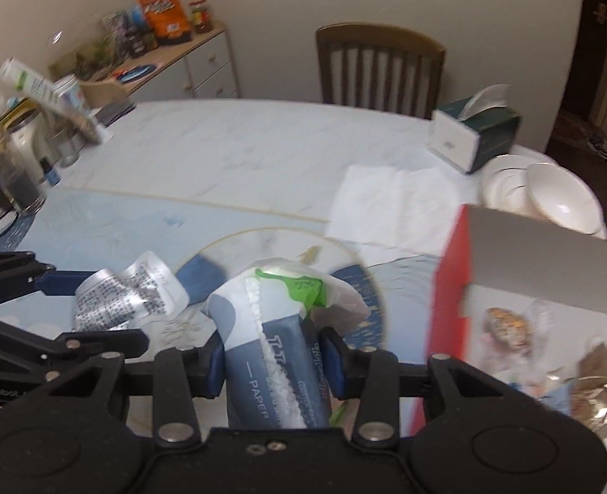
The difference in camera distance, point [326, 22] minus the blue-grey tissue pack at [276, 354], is 90.3 cm.
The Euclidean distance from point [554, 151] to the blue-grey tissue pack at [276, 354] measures 251.6 cm.
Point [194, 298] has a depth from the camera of 36.0 cm.
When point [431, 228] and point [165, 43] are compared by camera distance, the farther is point [165, 43].
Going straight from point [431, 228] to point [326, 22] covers 97.8 cm.
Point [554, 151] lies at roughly 179.4 cm from the camera.
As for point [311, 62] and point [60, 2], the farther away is point [311, 62].
